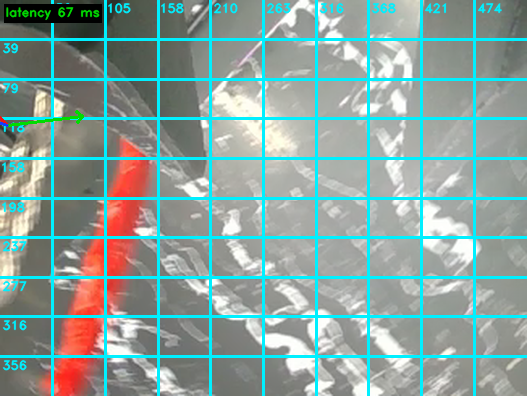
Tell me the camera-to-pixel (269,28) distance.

16.3 in

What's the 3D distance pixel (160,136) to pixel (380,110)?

12.0 in

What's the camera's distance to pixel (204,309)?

20.7 in

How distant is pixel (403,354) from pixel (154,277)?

8.5 in

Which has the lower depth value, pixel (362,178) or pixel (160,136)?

pixel (160,136)

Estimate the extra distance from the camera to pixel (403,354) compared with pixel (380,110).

2.6 in

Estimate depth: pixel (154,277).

21.0 in

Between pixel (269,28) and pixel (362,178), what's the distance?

4.5 in

